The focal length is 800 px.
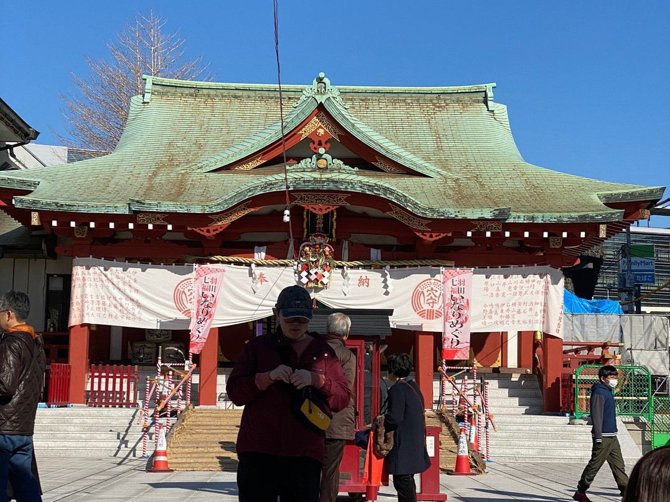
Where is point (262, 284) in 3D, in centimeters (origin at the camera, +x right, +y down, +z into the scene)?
(-155, 71, 1708)

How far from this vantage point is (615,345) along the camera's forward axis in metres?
18.0

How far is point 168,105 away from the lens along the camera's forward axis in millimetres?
22471

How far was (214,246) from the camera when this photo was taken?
17.7 m

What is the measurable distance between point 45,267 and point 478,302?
11.1m

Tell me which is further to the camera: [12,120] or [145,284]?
[12,120]

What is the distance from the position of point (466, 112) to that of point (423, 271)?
7022mm

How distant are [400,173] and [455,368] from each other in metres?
4.86

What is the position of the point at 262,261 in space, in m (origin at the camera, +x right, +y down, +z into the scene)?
(-1.56, 0.22, 17.14)

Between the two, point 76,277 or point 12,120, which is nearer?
point 76,277

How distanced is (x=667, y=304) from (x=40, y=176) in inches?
1793

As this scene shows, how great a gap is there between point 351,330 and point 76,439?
721cm

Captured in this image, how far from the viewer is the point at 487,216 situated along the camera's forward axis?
16.5 metres

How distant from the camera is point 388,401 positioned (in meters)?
7.52

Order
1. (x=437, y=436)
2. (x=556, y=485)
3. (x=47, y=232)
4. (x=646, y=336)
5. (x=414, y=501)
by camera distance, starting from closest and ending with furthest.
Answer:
1. (x=414, y=501)
2. (x=437, y=436)
3. (x=556, y=485)
4. (x=47, y=232)
5. (x=646, y=336)

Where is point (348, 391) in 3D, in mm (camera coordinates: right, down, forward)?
(78, 845, 4797)

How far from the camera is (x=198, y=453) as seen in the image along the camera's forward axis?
1343cm

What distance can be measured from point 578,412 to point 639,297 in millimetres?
17549

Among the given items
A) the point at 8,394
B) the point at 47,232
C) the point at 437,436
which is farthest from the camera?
the point at 47,232

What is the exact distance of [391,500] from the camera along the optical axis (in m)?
9.84

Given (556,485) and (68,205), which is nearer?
(556,485)

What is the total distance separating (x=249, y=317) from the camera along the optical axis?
17.1 m

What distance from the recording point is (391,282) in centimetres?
1723
